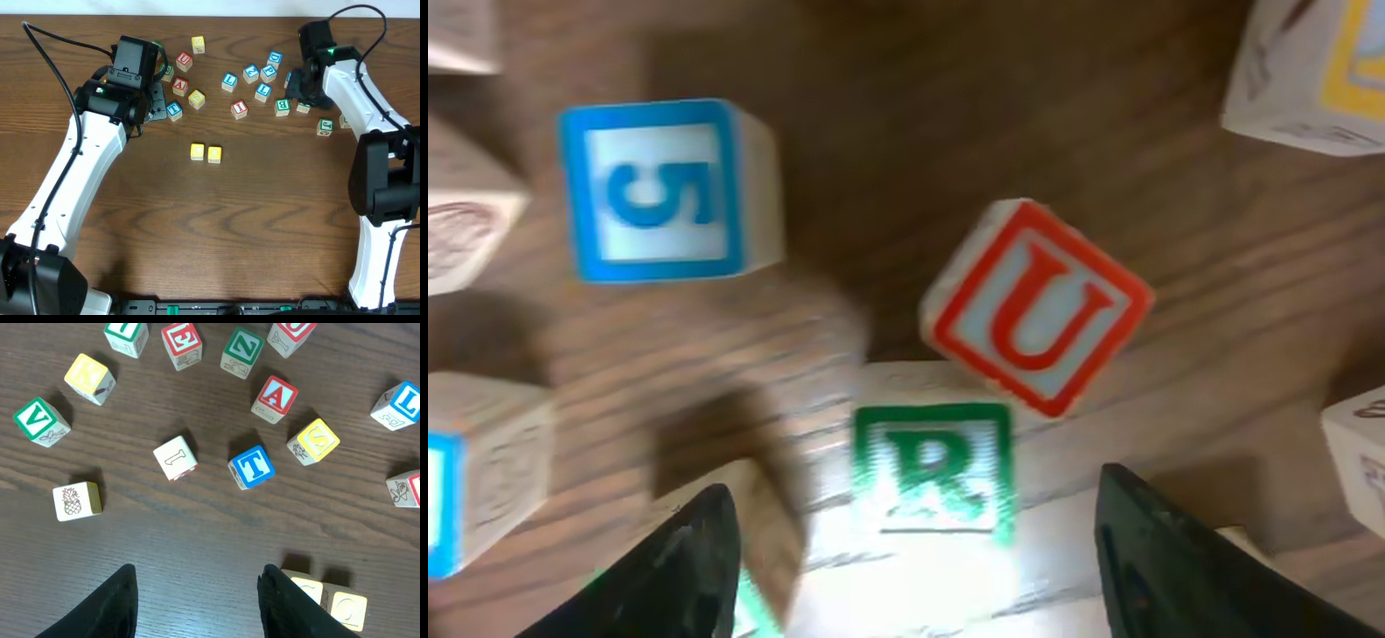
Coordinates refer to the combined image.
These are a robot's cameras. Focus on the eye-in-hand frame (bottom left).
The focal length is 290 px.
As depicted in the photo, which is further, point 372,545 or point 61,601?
point 372,545

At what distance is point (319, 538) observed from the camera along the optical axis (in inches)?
11.26

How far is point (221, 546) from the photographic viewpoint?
0.28 m

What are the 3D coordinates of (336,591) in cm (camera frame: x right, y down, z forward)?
(11.1, 9.8, 25.5)

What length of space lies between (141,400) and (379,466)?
0.25 m

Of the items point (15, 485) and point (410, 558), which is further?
point (410, 558)

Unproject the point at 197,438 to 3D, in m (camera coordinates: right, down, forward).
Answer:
(-0.013, -0.042, 0.285)

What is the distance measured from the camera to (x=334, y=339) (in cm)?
30.4

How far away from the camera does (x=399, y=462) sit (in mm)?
298

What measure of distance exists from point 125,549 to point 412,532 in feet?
0.94

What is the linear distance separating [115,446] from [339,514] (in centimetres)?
23.2

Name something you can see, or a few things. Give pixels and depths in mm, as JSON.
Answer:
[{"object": "pineapple picture cube", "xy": [76, 501], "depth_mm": 241}]

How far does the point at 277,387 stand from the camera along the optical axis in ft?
0.86

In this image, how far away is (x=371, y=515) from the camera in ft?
0.96

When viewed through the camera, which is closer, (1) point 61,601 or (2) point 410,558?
(1) point 61,601

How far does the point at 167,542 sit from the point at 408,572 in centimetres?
24.1

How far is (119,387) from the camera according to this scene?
0.28 metres

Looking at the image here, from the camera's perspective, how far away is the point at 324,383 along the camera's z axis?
0.30m
